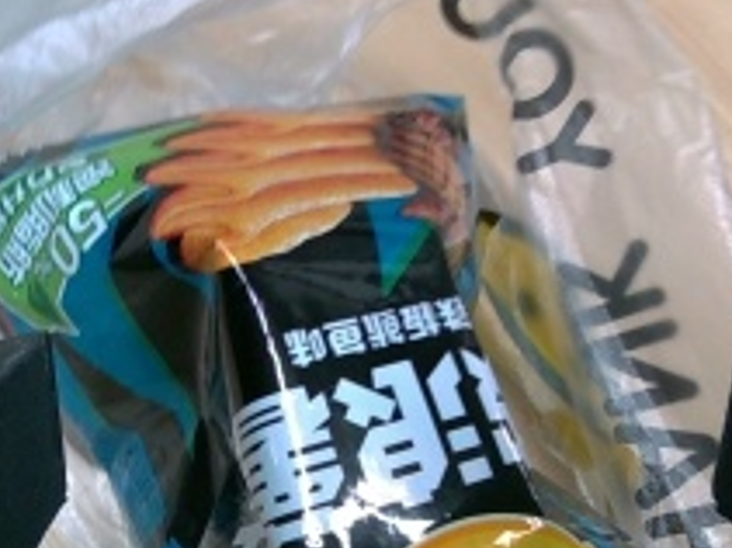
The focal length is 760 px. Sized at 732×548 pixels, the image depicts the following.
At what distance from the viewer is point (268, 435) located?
0.117 metres

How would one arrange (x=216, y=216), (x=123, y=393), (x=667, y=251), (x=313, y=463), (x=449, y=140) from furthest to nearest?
(x=667, y=251)
(x=449, y=140)
(x=123, y=393)
(x=216, y=216)
(x=313, y=463)

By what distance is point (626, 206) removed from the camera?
227 millimetres

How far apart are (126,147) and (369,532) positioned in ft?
0.329

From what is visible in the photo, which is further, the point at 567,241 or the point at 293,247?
the point at 567,241

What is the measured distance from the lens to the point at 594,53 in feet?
0.745

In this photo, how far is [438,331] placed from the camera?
131 mm

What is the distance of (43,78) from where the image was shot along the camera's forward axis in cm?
15.7

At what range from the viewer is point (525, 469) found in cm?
12.5

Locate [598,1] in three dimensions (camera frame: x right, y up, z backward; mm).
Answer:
(64, 76, -218)

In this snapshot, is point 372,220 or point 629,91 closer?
point 372,220

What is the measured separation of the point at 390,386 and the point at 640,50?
146mm

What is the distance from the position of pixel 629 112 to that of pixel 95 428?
174mm

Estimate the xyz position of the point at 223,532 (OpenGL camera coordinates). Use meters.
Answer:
(-0.027, -0.049, -0.139)

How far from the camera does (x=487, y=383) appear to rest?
13.0 cm

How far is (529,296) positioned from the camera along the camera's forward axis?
0.241 metres

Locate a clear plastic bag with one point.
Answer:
(667, 247)

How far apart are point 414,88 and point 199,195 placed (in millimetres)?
137
